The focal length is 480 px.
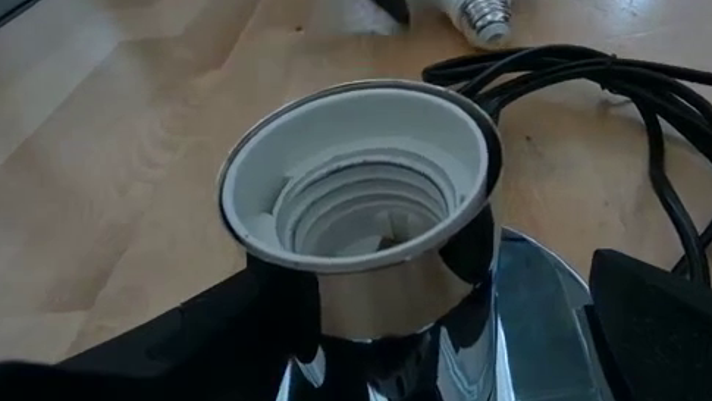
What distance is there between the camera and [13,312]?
16.6cm

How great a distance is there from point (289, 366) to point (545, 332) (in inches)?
2.54

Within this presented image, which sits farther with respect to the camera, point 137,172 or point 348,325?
point 137,172

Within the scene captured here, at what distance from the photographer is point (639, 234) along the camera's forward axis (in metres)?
0.14

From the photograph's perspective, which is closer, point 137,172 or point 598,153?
point 598,153

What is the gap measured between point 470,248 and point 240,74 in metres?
0.21

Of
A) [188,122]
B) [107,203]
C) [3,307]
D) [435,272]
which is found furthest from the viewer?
[188,122]

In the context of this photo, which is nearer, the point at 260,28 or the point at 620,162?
the point at 620,162

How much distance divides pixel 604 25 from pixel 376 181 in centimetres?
20.8

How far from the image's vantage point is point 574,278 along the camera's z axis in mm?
132

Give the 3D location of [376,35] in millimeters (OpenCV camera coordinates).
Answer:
(12, -95, 275)

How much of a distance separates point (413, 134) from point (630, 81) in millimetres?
122

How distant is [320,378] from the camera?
10.8cm

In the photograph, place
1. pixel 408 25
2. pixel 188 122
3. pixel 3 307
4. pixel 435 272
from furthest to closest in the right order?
1. pixel 408 25
2. pixel 188 122
3. pixel 3 307
4. pixel 435 272

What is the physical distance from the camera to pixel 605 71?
0.18m

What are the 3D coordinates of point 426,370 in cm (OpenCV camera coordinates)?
(1.6, 3.7, 10.5)

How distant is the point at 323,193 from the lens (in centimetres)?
11.0

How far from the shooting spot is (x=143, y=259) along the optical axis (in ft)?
0.57

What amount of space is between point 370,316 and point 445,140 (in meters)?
0.04

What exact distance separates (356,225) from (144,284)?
3.48 inches

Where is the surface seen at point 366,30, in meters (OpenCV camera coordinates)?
(0.007, -0.101, 0.283)

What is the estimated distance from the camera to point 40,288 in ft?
0.56

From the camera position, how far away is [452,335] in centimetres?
10.4
